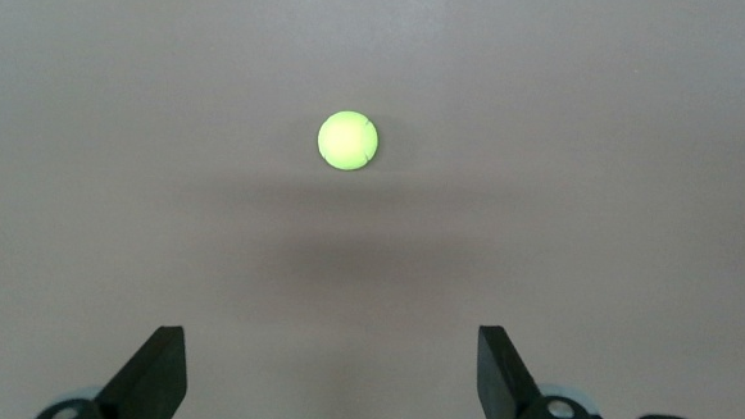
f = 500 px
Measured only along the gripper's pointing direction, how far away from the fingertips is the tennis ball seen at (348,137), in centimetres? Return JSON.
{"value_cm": 37.7}
